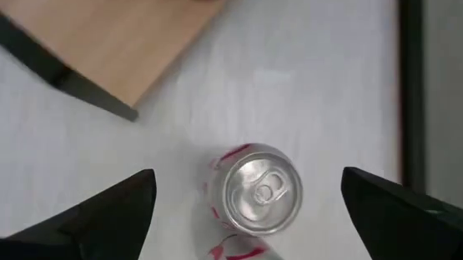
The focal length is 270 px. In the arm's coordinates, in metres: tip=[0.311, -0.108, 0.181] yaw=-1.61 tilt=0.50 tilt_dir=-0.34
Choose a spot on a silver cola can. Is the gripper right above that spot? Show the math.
Silver cola can: pixel (252, 188)
Where the gripper would land: (218, 181)
Gap right in the image ≈ 0.021 m
Gap up in the image ≈ -0.004 m
Image right, in the arm's axes = (cos(yaw), sin(yaw)) = (cos(-1.61), sin(-1.61)) = (-0.039, -0.999)
Image up, in the arm's axes = (-sin(yaw), cos(yaw)) = (0.999, -0.039)
Move = gap right × image right + gap up × image up = 0.021 × (-0.039, -0.999) + (-0.004) × (0.999, -0.039) = (-0.005, -0.021) m
New position = tip + move = (0.311, -0.108) + (-0.005, -0.021) = (0.306, -0.129) m
Distance to move = √((-0.005)² + (-0.021)²) = 0.022 m
Lined up (within 0.02 m)? 0.022 ≥ 0.02, so no
